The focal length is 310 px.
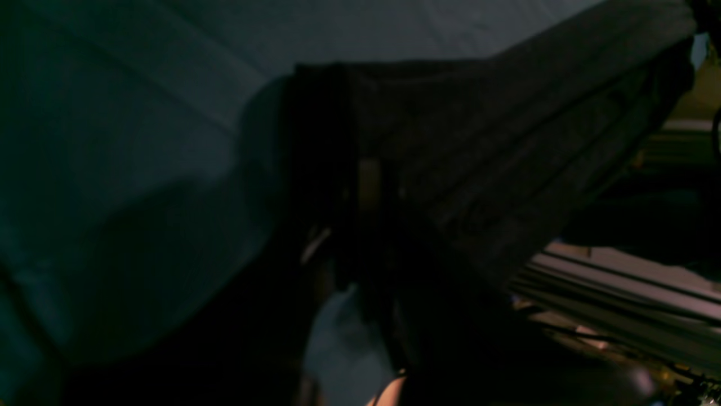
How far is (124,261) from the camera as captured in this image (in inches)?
4.77

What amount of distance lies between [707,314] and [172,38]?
48.8 centimetres

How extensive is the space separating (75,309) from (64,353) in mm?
18

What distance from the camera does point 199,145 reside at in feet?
0.422

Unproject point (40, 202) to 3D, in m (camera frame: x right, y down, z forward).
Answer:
(-0.113, -0.001, 0.104)

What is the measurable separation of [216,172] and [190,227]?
0.086 ft

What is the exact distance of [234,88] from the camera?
0.132 meters

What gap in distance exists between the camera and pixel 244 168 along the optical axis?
14.1cm

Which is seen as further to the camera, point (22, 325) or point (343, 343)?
point (343, 343)

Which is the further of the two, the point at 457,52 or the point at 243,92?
the point at 457,52

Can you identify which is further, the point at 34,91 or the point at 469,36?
the point at 469,36

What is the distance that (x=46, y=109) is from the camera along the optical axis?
10.0 cm

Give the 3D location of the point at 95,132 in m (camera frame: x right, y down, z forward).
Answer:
(-0.098, -0.027, 0.109)

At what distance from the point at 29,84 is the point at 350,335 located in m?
0.187

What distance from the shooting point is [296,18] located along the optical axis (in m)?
0.140

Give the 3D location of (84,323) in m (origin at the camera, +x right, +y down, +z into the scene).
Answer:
(-0.110, 0.045, 0.117)

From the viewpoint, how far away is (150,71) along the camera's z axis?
11.4cm

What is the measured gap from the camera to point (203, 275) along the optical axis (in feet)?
0.459

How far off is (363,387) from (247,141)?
18.0 cm

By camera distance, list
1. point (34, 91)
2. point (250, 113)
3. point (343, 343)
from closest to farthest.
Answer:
1. point (34, 91)
2. point (250, 113)
3. point (343, 343)

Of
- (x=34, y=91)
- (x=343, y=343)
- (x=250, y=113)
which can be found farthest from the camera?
(x=343, y=343)

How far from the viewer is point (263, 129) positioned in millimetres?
142

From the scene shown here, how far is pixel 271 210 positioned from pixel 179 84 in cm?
6.5
